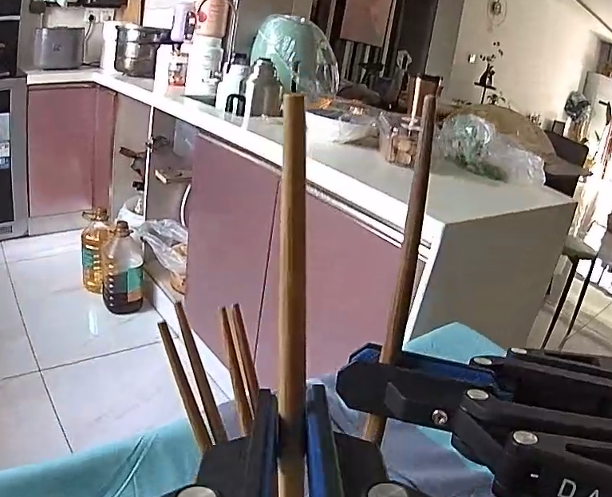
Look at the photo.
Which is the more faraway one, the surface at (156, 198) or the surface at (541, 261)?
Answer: The surface at (156, 198)
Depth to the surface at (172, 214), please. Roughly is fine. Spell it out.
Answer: One hundred seventy-two centimetres
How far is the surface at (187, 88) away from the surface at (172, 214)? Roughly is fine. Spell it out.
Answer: Forty-seven centimetres
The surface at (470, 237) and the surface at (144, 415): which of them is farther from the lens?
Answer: The surface at (144, 415)
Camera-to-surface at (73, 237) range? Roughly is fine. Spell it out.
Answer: Two hundred twenty-one centimetres
